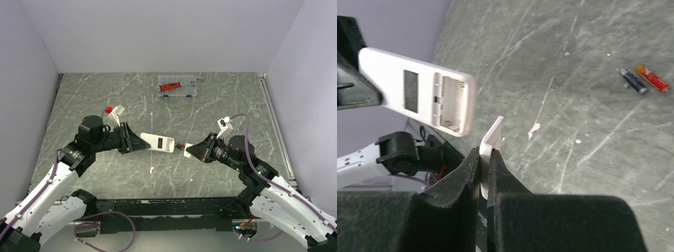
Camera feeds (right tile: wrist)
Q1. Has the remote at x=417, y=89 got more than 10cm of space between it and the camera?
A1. yes

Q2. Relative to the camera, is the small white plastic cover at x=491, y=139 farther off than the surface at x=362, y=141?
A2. no

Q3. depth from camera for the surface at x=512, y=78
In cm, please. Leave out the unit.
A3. 45

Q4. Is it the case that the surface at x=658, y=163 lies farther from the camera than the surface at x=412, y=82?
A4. yes

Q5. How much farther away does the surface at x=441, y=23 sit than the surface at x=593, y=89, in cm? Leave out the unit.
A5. 41

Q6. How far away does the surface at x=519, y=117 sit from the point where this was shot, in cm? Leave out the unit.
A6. 42

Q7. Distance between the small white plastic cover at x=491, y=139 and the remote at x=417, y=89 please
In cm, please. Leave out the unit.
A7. 10

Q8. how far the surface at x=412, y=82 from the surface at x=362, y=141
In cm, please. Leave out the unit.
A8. 64

